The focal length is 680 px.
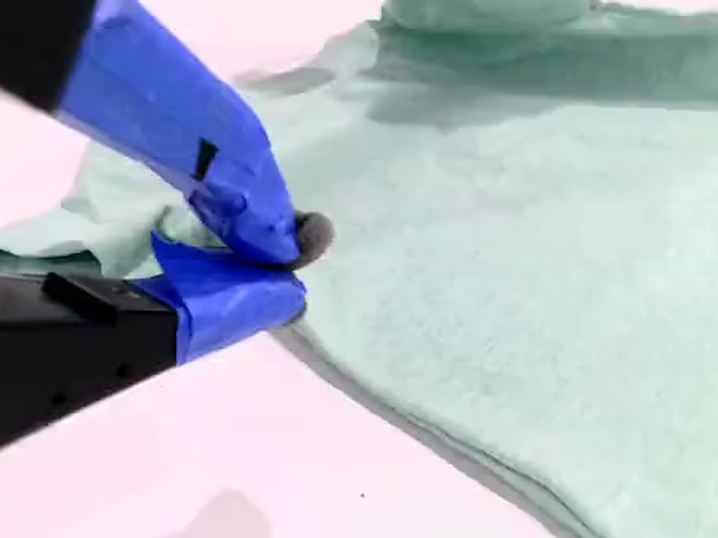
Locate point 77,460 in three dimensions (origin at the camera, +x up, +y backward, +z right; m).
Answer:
(-0.047, -0.155, -0.063)

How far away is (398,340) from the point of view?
18.2 centimetres

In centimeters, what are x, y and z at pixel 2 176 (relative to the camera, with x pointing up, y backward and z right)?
(4.0, -28.2, -14.1)

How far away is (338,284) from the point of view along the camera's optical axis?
20.4 centimetres

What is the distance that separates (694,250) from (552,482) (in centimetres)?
10.5

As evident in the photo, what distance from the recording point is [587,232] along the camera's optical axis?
219 millimetres

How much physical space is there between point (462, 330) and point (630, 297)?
49mm

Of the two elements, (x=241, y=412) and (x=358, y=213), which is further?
(x=358, y=213)

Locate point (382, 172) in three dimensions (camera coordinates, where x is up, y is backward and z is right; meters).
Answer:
(0.040, -0.260, 0.009)

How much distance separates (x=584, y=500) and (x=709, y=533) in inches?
0.90

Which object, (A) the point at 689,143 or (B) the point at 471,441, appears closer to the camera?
(B) the point at 471,441

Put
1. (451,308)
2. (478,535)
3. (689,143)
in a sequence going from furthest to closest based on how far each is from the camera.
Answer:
(689,143) > (451,308) > (478,535)

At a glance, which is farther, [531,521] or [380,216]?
[380,216]

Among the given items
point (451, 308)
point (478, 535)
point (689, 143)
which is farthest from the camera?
point (689, 143)

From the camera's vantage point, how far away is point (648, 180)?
0.244 m

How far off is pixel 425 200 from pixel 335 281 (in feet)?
0.182

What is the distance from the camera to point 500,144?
0.271m

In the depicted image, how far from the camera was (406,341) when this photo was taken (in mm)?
181

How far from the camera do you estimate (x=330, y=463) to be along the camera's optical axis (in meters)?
0.149

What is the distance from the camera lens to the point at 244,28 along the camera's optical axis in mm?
450

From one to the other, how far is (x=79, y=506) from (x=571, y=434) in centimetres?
10.7

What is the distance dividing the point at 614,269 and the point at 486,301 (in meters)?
0.041

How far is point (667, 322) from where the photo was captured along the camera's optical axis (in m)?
0.183
